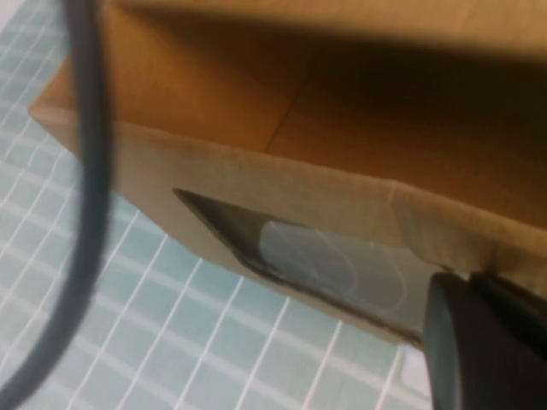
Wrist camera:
The estimated depth of the spot at (x=67, y=237) from the camera is 21.4 in.
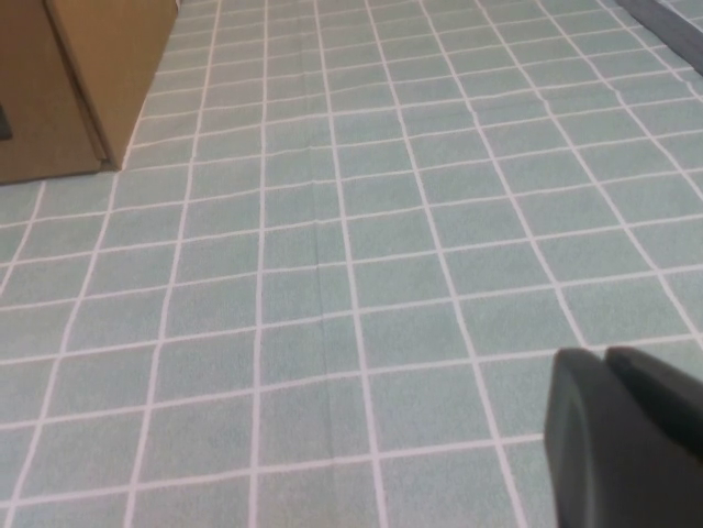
The estimated depth of the spot at (x=326, y=365) from the camera is 11.5 in.
